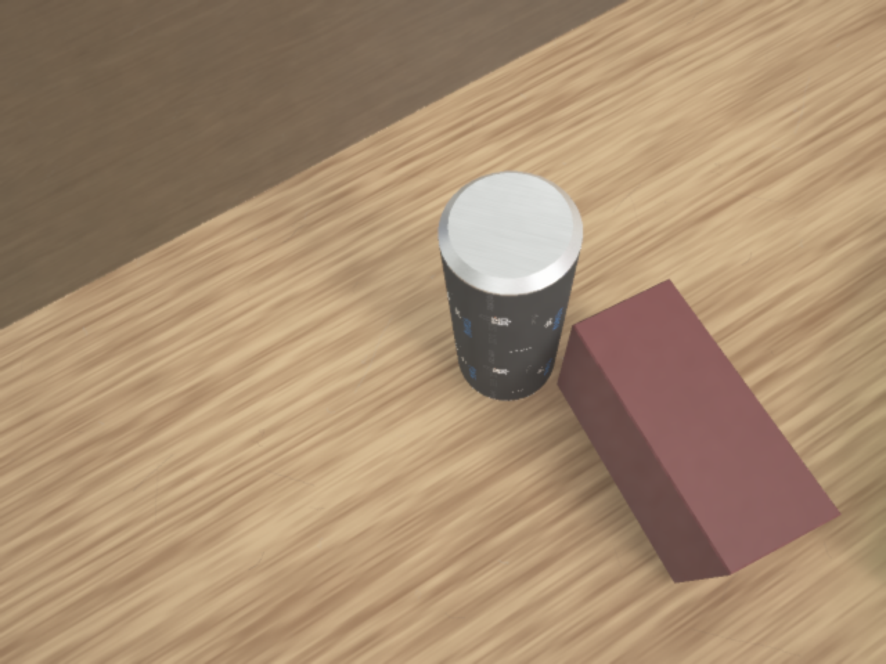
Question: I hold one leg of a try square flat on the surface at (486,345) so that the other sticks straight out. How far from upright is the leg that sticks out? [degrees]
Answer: 90

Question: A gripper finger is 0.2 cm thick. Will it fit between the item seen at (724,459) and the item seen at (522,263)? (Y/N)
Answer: Y.

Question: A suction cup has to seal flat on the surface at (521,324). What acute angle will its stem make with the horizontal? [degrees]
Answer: 0

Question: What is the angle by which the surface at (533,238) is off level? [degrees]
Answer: 0

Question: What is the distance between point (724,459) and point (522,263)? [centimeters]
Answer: 11.0

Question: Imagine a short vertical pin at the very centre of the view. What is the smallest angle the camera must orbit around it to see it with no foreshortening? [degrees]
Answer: 66

